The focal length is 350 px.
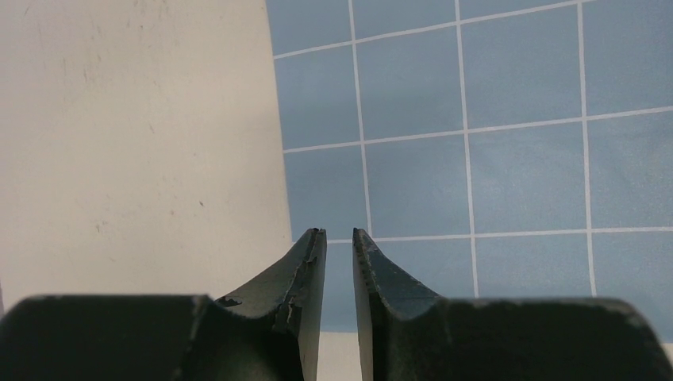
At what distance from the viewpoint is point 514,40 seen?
252 mm

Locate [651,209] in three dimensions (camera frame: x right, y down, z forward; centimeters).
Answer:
(21.8, 1.2, 23.9)

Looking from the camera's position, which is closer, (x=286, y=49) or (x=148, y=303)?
(x=148, y=303)

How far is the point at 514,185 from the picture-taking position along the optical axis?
10.27 inches

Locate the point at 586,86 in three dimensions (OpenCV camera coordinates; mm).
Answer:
(175, -76, 242)

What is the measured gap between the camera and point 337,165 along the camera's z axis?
29.6 centimetres

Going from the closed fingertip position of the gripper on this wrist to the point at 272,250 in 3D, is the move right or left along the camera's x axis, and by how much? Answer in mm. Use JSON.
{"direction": "left", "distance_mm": 62}

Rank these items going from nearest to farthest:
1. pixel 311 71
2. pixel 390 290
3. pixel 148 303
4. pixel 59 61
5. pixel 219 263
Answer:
pixel 148 303
pixel 390 290
pixel 311 71
pixel 219 263
pixel 59 61

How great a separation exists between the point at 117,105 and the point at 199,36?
11.8 cm

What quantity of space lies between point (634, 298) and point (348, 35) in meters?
0.29

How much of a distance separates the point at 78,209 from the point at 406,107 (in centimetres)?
36.7

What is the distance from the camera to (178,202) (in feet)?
1.12

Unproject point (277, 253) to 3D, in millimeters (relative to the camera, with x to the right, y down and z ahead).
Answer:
(-59, 56, 318)

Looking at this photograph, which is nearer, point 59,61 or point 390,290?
point 390,290

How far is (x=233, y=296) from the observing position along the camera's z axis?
0.250 feet

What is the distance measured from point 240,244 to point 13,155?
30.5cm

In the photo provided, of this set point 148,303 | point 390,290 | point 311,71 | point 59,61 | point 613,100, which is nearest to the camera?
point 148,303

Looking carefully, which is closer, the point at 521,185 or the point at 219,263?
the point at 521,185

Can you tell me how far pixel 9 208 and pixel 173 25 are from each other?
11.87 inches

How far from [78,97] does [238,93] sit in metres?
0.19

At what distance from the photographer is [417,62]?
10.70 inches

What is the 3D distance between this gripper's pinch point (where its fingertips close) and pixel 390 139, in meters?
0.15

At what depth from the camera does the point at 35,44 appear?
0.37m

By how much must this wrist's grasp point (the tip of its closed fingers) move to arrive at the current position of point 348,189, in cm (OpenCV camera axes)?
(0.8, -2.2, 14.6)

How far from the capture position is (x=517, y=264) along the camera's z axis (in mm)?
265

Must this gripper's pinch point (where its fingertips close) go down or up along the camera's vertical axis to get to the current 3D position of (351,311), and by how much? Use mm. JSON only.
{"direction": "down", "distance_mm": 85}

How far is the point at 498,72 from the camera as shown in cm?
25.7
